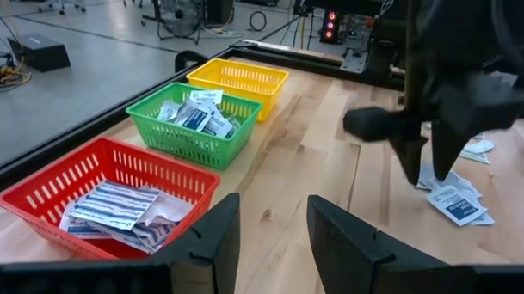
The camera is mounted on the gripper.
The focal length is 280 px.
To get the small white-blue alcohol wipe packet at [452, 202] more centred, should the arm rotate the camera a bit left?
no
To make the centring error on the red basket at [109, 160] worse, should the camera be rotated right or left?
right
